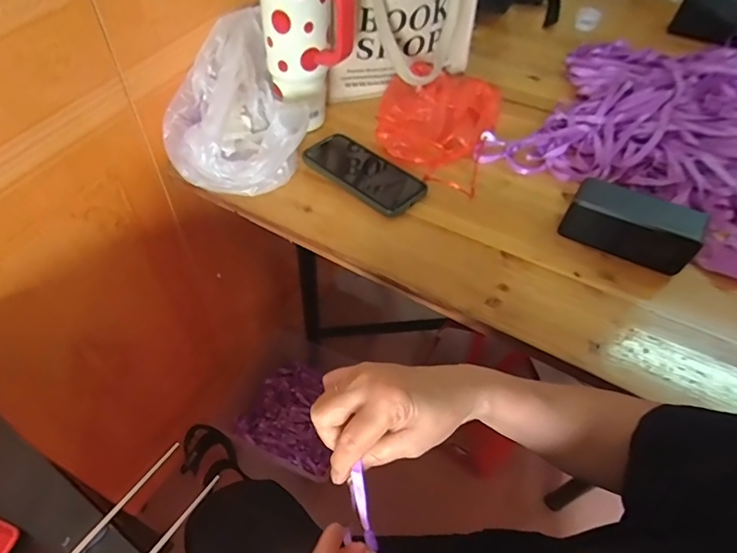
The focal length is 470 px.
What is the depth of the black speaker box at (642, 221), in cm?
51.4
